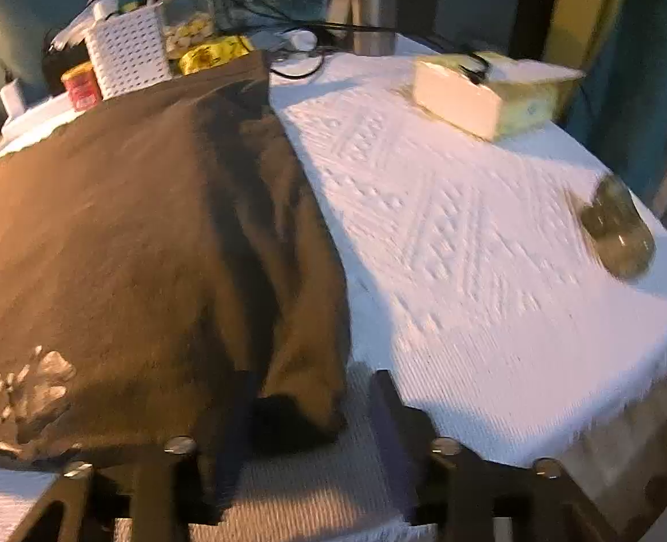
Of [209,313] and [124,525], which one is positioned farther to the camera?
[209,313]

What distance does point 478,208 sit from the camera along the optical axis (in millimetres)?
200

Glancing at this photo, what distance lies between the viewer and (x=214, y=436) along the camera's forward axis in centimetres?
7.8

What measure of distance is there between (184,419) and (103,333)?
0.06 meters

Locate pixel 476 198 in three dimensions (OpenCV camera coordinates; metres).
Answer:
(0.090, -0.046, 0.206)

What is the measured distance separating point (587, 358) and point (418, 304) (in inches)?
3.63

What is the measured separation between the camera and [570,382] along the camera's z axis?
12.8 centimetres

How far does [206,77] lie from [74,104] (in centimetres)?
24.2

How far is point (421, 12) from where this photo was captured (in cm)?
164.4

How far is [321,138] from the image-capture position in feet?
0.82

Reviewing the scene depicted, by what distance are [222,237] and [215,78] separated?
0.716 ft

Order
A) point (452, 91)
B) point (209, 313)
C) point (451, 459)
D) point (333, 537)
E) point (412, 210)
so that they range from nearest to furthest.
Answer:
point (451, 459) < point (333, 537) < point (209, 313) < point (412, 210) < point (452, 91)

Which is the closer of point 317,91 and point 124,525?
point 124,525

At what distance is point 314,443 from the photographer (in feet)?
0.37

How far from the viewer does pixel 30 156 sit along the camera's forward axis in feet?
0.84

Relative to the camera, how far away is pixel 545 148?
25.6 cm

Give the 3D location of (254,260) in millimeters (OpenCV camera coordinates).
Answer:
(-36, -5, 160)

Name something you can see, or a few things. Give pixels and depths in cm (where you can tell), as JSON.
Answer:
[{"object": "steel flask", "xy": [373, 4], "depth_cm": 34.5}, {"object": "tissue box", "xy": [488, 91], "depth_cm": 21.7}, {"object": "glass jar", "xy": [616, 235]}]
